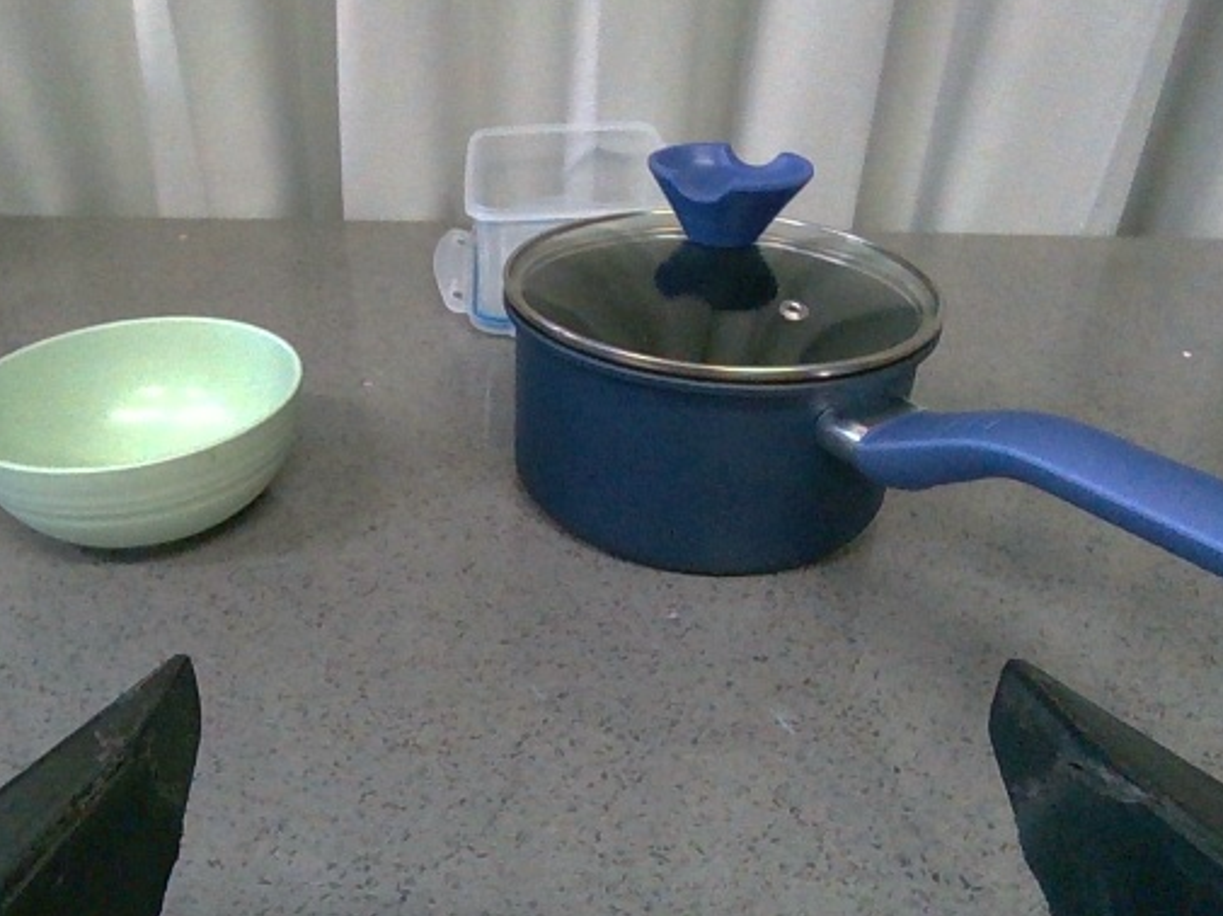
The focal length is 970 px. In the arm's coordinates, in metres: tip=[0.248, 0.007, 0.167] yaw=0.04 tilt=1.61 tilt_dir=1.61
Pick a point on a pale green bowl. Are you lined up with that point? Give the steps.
Pale green bowl: pixel (127, 427)
Spot straight below the gripper: below the image
Offset right in the image ≈ -0.178 m
Offset up in the image ≈ 0.310 m
Image right, in the arm's axes = (cos(yaw), sin(yaw)) = (cos(0.04), sin(0.04)) = (0.999, 0.040)
Image up, in the arm's axes = (-sin(yaw), cos(yaw)) = (-0.040, 0.999)
Move = offset right * image right + offset up * image up = -0.178 * (0.999, 0.040) + 0.310 * (-0.040, 0.999) = (-0.190, 0.303) m
Target = tip + move = (0.248, 0.007) + (-0.190, 0.303) = (0.058, 0.310) m
Distance to move = sqrt((-0.190)^2 + 0.303^2) = 0.358 m
Lined up (within 0.02 m)? 0.358 >= 0.02, so no
